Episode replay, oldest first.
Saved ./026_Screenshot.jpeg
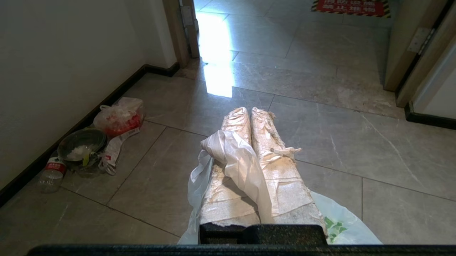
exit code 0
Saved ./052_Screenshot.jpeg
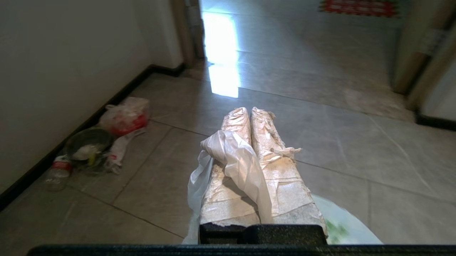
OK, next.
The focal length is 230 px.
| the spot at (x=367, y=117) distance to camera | 1.02 metres |
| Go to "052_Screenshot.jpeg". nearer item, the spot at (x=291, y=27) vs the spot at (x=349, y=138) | the spot at (x=349, y=138) |
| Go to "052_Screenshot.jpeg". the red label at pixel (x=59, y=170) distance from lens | 0.87 metres |
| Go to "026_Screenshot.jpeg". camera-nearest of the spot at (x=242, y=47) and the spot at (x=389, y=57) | the spot at (x=389, y=57) |
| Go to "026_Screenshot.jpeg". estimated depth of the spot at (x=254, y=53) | 1.49 metres |
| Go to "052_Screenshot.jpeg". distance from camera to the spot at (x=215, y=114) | 1.11 metres |
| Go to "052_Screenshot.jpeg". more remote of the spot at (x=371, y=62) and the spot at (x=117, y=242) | the spot at (x=371, y=62) |
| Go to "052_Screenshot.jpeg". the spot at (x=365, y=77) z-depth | 1.24 metres |
